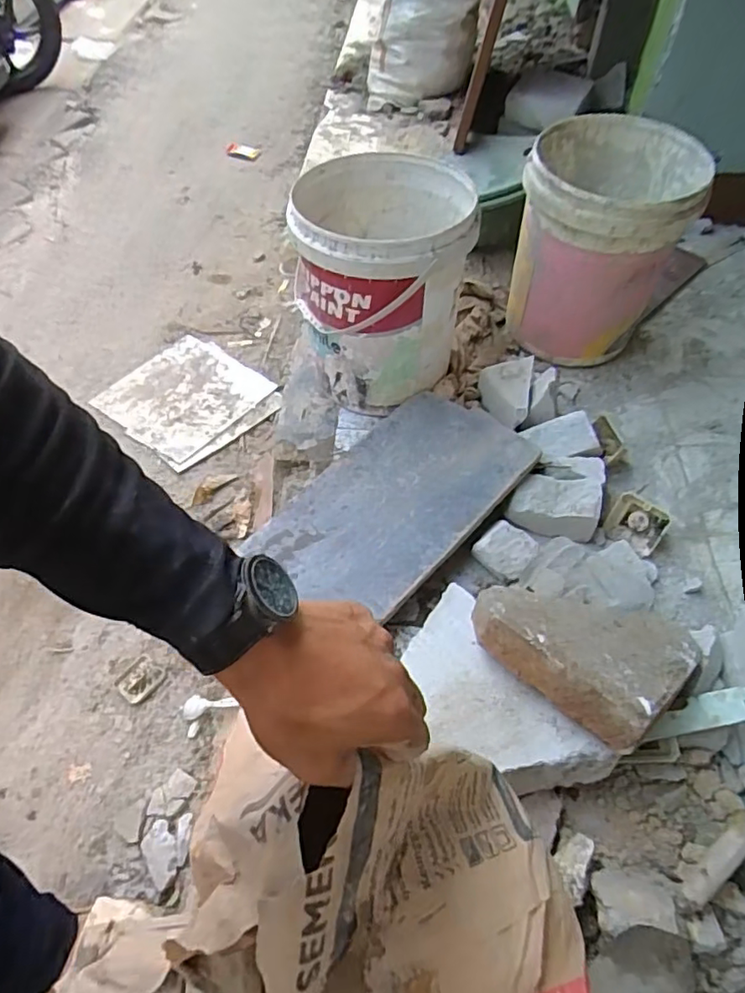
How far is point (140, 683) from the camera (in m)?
0.966
